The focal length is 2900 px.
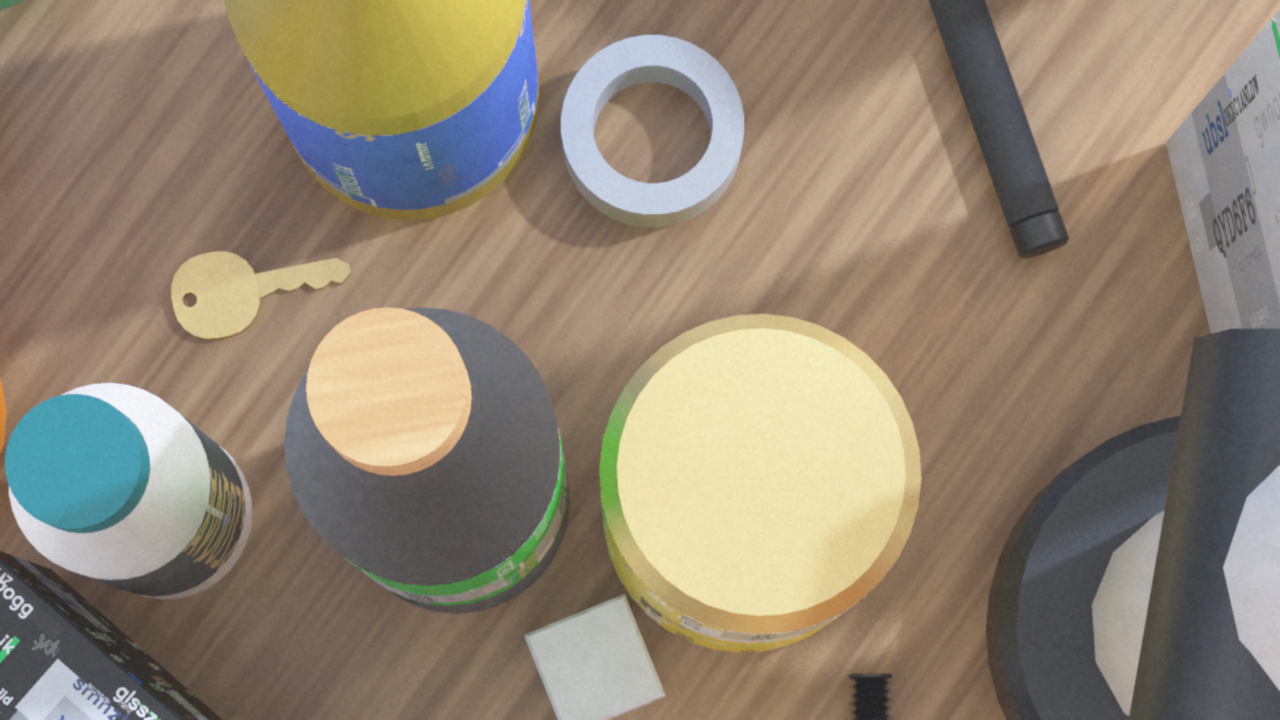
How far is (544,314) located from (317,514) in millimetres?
166

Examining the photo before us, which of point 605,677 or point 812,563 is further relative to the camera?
point 605,677

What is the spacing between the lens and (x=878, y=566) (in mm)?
661

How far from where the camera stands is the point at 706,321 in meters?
0.78

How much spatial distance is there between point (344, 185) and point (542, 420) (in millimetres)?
148

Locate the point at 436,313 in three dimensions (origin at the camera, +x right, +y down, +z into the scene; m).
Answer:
(-0.044, -0.010, 0.634)

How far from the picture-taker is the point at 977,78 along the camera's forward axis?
2.541ft

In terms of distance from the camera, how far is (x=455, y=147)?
2.329ft

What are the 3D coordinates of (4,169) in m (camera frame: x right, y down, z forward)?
(-0.172, -0.052, 0.784)

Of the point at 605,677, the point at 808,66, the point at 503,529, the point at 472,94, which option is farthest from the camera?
the point at 808,66

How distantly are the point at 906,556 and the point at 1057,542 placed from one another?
0.05 metres

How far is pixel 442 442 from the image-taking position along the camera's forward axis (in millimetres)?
542

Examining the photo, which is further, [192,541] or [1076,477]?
[1076,477]

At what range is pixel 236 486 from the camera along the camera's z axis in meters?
0.74

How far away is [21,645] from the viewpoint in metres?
0.69

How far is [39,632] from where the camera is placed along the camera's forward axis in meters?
0.69

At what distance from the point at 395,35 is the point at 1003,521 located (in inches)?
9.04
